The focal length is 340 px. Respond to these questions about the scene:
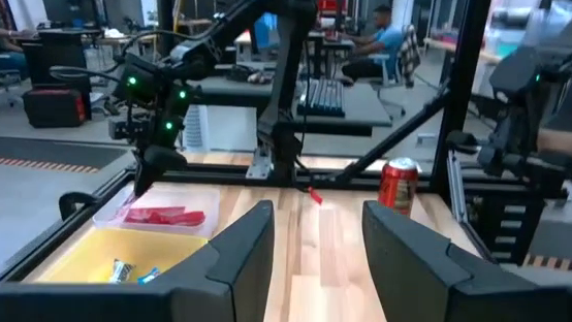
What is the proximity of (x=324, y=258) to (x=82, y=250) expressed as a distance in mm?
369

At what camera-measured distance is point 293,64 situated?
26.55 inches

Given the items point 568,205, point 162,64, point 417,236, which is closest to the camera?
point 417,236

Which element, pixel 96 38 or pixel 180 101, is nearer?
pixel 180 101

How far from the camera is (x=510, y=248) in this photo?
0.779 m

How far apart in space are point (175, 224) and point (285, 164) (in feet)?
0.946

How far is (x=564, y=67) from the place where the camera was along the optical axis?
498 mm

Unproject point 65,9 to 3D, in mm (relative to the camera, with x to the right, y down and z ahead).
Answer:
(-2687, -1845, 4030)

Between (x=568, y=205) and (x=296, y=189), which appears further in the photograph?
(x=568, y=205)

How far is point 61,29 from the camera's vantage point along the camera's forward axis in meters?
3.845

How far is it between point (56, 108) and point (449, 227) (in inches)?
163.18

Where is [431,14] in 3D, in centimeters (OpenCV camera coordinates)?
(184.1, -185.5, 417.3)

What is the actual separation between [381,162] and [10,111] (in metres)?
5.073

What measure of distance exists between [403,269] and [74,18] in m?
5.155

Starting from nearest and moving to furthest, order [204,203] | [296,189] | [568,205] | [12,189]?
[204,203] → [296,189] → [568,205] → [12,189]

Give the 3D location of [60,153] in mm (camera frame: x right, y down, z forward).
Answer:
(-2112, -73, 3123)

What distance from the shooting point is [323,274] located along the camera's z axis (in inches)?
20.60

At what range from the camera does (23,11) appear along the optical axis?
3.998 meters

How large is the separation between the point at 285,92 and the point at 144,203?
0.357 metres

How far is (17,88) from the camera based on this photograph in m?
4.219

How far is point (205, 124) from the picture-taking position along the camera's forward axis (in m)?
2.335

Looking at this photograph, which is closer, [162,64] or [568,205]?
[162,64]

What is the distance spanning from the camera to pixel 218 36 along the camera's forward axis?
57.5 cm
